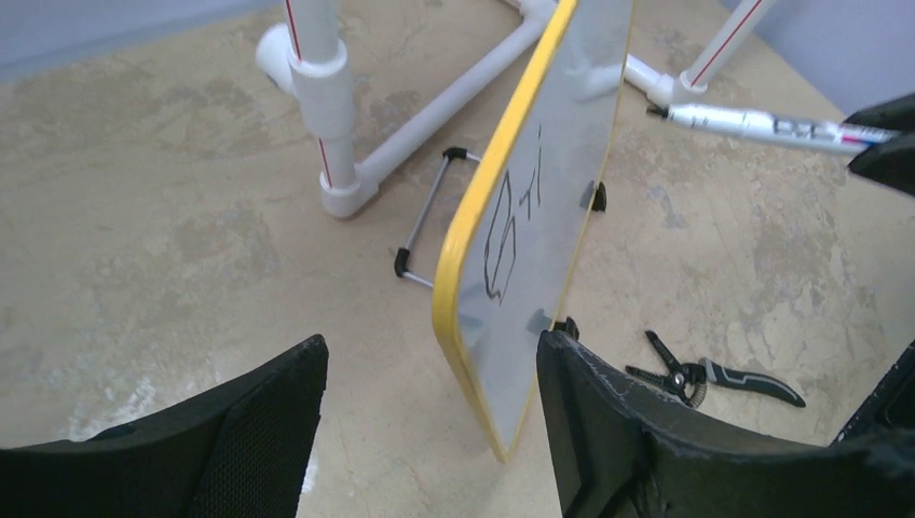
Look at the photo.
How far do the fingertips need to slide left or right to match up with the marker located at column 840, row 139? 14.1 centimetres to the right
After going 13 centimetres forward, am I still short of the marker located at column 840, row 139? no
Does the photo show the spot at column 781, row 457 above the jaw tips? no
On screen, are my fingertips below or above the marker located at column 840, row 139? below
